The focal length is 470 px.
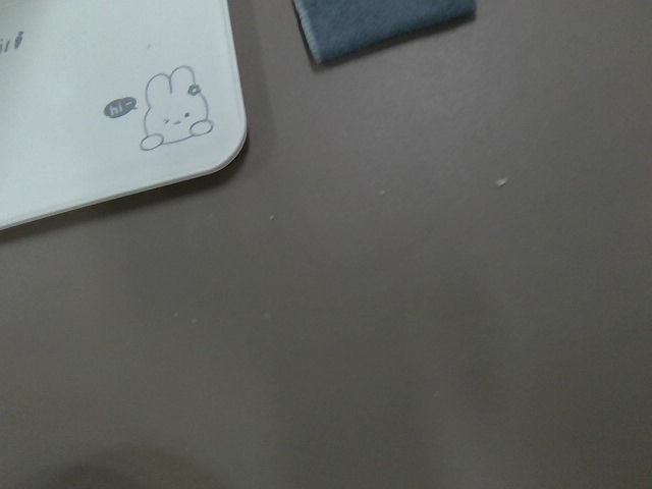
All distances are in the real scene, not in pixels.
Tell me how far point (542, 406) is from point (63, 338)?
0.327 meters

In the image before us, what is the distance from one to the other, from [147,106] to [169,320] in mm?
169

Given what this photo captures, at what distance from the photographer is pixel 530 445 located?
0.273m

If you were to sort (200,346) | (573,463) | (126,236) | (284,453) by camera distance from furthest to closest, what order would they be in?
(126,236) → (200,346) → (284,453) → (573,463)

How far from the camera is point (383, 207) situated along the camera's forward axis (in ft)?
1.045

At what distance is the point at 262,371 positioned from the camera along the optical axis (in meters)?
0.311

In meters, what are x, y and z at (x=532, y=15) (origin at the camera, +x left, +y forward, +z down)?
(-0.142, 0.326, -0.158)

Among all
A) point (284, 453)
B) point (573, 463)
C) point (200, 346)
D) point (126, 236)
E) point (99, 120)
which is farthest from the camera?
point (99, 120)

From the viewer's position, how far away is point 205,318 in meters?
0.326

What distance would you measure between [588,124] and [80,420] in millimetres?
396

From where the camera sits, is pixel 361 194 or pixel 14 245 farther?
pixel 14 245

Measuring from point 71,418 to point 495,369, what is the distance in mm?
288

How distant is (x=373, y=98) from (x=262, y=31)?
108 mm

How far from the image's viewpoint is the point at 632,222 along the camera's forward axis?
287mm

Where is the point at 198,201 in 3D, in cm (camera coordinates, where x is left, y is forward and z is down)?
(9.5, 34.6, -3.1)

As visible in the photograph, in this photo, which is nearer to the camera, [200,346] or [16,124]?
[200,346]

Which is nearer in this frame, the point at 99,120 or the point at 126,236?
the point at 126,236

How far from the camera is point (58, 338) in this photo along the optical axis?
1.129 ft

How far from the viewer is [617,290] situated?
0.922 feet

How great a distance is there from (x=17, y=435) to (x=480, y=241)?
1.146 ft

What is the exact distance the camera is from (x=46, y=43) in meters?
0.402

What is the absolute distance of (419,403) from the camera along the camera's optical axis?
0.289 meters

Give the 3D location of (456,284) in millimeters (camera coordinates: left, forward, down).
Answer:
(-82, 299, 26)
